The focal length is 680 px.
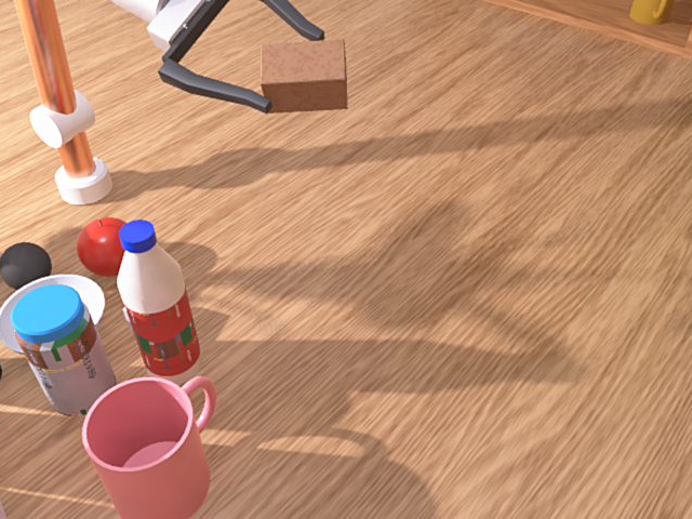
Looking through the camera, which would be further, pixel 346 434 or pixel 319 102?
pixel 346 434

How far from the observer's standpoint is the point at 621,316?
750mm

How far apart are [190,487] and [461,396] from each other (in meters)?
0.273

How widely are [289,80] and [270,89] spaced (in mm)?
19

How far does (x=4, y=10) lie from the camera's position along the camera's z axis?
4.438 feet

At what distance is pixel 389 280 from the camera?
790 mm

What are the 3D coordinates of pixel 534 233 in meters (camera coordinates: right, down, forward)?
(0.232, -0.033, 0.849)

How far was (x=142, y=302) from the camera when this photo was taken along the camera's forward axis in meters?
0.597

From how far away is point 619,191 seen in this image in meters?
0.906

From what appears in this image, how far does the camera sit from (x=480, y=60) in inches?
46.11

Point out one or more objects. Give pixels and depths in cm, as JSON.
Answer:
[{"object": "mug", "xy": [145, 437], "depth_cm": 61.8}, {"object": "jar", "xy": [63, 347], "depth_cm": 58.4}, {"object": "bottle", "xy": [158, 305], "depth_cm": 60.3}]

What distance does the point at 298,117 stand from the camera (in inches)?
41.20

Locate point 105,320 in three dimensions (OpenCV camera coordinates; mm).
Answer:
(-269, 68, 746)

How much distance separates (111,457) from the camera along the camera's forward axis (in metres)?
0.588

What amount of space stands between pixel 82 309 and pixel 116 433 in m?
0.113

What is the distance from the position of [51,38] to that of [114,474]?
496 millimetres
